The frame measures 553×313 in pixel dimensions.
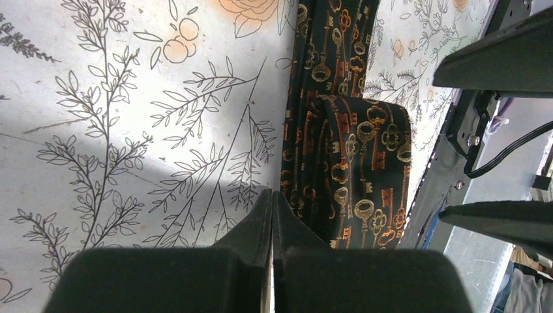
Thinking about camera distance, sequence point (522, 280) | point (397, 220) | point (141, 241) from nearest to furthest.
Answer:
point (141, 241) < point (397, 220) < point (522, 280)

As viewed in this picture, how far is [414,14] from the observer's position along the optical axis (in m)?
0.204

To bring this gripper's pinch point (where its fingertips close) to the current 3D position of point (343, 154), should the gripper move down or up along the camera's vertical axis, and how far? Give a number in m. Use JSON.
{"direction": "up", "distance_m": 0.021}

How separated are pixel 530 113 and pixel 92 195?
59.9 cm

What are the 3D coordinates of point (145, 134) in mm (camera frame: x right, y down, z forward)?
(-52, -10, 110)

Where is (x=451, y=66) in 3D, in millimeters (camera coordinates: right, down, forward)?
(70, -37, 112)

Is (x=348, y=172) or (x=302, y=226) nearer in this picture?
(x=302, y=226)

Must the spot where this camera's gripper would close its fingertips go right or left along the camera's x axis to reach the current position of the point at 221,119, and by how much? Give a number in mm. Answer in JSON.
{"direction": "left", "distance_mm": 24}

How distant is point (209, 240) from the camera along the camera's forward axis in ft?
0.452

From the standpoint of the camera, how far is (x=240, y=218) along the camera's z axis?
0.481 ft

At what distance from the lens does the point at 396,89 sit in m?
0.211

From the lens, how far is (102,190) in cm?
10.4

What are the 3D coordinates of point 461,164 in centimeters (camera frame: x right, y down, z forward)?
(20.6, 0.6, 31.2)

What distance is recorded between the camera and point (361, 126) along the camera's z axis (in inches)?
5.07

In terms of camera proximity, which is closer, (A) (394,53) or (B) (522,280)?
(A) (394,53)

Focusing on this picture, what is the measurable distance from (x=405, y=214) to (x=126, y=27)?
0.487 ft

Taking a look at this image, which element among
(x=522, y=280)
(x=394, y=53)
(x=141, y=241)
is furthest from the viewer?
(x=522, y=280)

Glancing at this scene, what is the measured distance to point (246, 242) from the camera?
0.259 feet

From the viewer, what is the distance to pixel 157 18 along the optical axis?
10.3 centimetres

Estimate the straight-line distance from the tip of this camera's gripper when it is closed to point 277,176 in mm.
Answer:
12

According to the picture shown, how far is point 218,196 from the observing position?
0.446 ft

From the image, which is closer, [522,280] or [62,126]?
[62,126]

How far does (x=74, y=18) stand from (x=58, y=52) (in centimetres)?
1.2

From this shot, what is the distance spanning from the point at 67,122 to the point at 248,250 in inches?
2.98

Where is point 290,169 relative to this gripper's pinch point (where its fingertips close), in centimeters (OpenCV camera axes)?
(0.9, -1.3, 0.5)

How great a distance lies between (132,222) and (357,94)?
14.0 centimetres

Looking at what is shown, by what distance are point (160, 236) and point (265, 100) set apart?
0.262 ft
